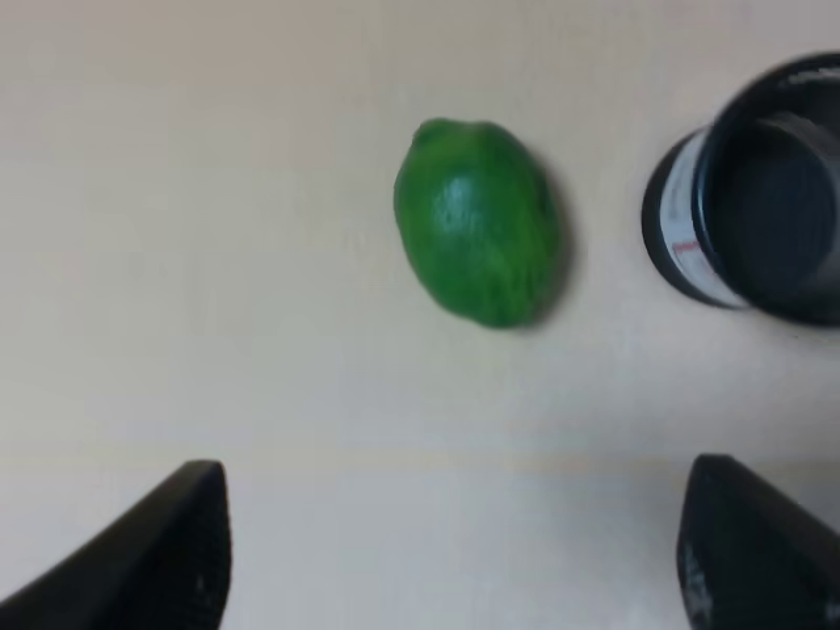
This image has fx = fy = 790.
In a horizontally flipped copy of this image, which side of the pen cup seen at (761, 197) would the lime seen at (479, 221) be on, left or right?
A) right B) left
A
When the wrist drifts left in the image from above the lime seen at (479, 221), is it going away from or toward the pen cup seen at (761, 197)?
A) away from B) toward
A
